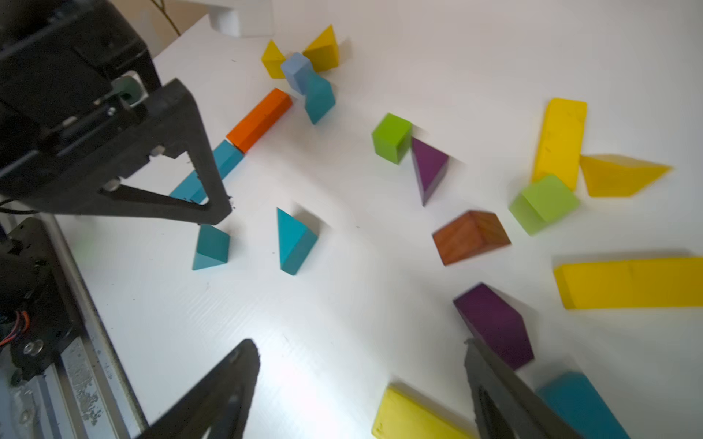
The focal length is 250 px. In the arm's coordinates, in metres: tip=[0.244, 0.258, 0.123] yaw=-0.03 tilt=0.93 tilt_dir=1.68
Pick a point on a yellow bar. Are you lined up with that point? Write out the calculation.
Yellow bar: at (411, 414)
Where the gripper would land, going straight down: (385, 350)
Error right in the image ≈ 0.017 m
Error up in the image ≈ -0.037 m
Image right, in the arm's axes = (cos(yaw), sin(yaw)) = (cos(-0.03), sin(-0.03)) = (1.000, -0.030)
Image up, in the arm's axes = (-sin(yaw), cos(yaw)) = (0.030, 1.000)
Move = error right · image right + error up · image up = 0.017 · (1.000, -0.030) + (-0.037) · (0.030, 1.000) = (0.016, -0.038) m
Target = tip + move = (0.244, 0.258) + (0.016, -0.038) = (0.260, 0.220) m
Length of the move = √(0.016² + (-0.038)²) = 0.041 m
Lined up (within 0.02 m)? 0.041 ≥ 0.02, so no
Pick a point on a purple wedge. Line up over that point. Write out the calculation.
Purple wedge: at (494, 323)
Where the gripper would land, going straight down: (385, 350)
Error right in the image ≈ 0.078 m
Error up in the image ≈ 0.016 m
Image right, in the arm's axes = (cos(yaw), sin(yaw)) = (cos(-0.03), sin(-0.03)) = (1.000, -0.030)
Image up, in the arm's axes = (-sin(yaw), cos(yaw)) = (0.030, 1.000)
Move = error right · image right + error up · image up = 0.078 · (1.000, -0.030) + 0.016 · (0.030, 1.000) = (0.078, 0.014) m
Target = tip + move = (0.244, 0.258) + (0.078, 0.014) = (0.322, 0.272) m
Length of the move = √(0.078² + 0.014²) = 0.079 m
Lined up to begin with (within 0.02 m)? 0.079 ≥ 0.02, so no
